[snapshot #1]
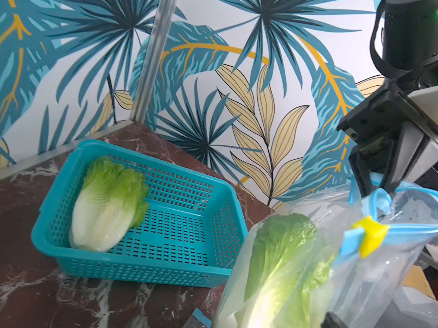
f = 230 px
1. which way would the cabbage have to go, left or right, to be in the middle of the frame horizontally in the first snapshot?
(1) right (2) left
1
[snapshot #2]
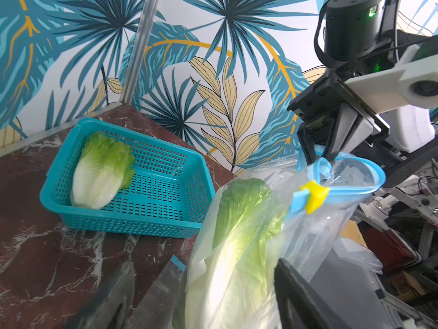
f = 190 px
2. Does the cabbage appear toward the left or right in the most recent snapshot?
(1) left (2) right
1
